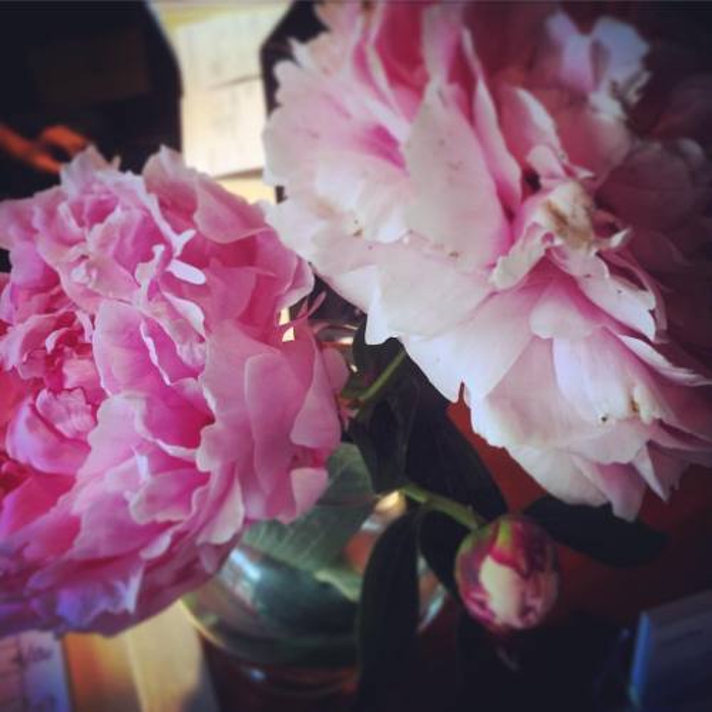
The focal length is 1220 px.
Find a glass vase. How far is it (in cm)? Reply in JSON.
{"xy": [298, 614], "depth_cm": 53.6}
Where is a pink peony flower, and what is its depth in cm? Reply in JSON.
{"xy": [507, 574], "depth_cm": 39.4}
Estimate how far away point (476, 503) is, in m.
0.436
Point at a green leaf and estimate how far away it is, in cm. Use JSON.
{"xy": [598, 533], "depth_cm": 45.5}
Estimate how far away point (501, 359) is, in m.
0.353
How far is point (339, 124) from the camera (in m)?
0.345
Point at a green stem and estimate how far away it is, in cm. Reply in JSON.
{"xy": [443, 506], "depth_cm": 44.8}
